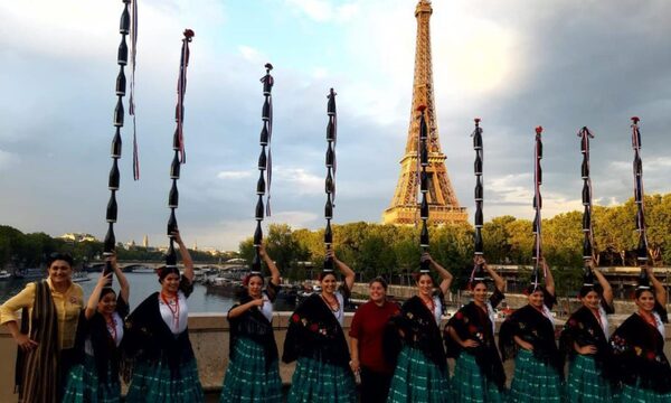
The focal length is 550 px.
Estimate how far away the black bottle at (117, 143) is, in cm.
621.9
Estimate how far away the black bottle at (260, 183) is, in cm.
720.3
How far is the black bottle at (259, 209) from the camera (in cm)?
712.5
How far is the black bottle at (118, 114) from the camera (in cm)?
631.6
